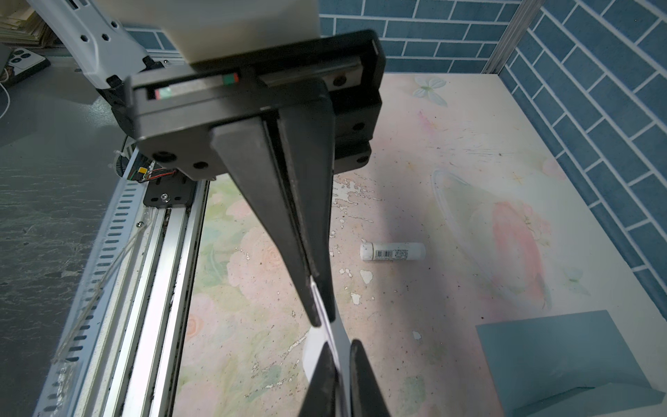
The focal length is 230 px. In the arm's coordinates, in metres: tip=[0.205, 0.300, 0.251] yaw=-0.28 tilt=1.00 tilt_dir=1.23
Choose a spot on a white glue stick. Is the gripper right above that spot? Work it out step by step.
White glue stick: pixel (404, 251)
Spot straight below the gripper: (317, 361)
Gap right in the picture ~ 0.125 m
Gap up in the picture ~ 0.135 m
Picture right, in the arm's axes = (cos(yaw), sin(yaw)) = (cos(-0.28), sin(-0.28)) = (0.961, -0.276)
Picture up, in the arm's axes = (-sin(yaw), cos(yaw)) = (0.276, 0.961)
Move = gap right * picture right + gap up * picture up = 0.125 * (0.961, -0.276) + 0.135 * (0.276, 0.961) = (0.157, 0.095) m
Goal = tip + move = (0.205, 0.300) + (0.157, 0.095) = (0.362, 0.395) m
Length of the move = sqrt(0.157**2 + 0.095**2) = 0.184 m
Lined up (within 0.02 m)? 0.184 >= 0.02, so no
